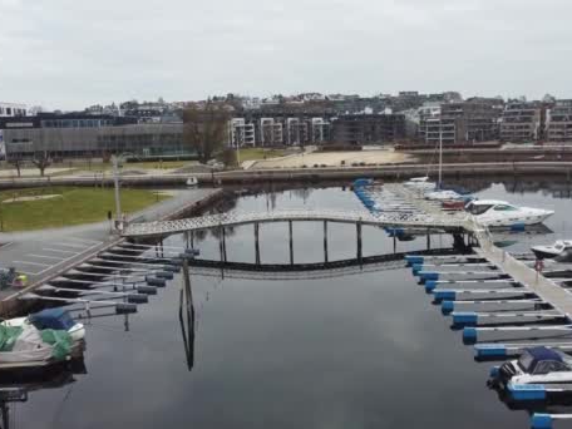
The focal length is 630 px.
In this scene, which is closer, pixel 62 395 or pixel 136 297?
pixel 62 395

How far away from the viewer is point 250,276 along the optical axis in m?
46.6

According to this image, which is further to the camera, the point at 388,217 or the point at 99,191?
the point at 99,191

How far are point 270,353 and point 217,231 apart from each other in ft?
115

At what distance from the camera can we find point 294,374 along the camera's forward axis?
94.7 ft

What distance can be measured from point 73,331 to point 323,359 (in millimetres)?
12190

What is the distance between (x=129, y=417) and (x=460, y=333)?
17.2 meters

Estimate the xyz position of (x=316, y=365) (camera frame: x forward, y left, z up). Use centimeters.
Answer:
(2973, -146, -716)

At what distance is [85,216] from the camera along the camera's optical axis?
202 feet

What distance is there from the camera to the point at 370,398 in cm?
2615

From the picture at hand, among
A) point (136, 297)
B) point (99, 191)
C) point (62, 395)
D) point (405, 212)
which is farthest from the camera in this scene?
point (99, 191)

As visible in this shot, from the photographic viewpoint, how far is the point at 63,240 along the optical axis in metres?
51.0

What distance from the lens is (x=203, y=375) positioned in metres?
29.4

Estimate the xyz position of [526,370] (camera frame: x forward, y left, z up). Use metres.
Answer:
(25.54, -9.96, -6.48)

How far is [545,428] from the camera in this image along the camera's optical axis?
22.2 meters

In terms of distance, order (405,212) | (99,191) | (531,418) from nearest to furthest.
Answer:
(531,418) < (405,212) < (99,191)

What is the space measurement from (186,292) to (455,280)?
17.7 meters

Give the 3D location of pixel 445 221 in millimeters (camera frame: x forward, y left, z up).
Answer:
(51175, -13191, -572)

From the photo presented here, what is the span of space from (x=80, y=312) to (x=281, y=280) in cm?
1382

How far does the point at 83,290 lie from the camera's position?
4104cm

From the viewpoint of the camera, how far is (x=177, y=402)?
26948 mm

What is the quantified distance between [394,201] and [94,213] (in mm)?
33747

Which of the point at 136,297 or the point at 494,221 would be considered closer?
the point at 136,297
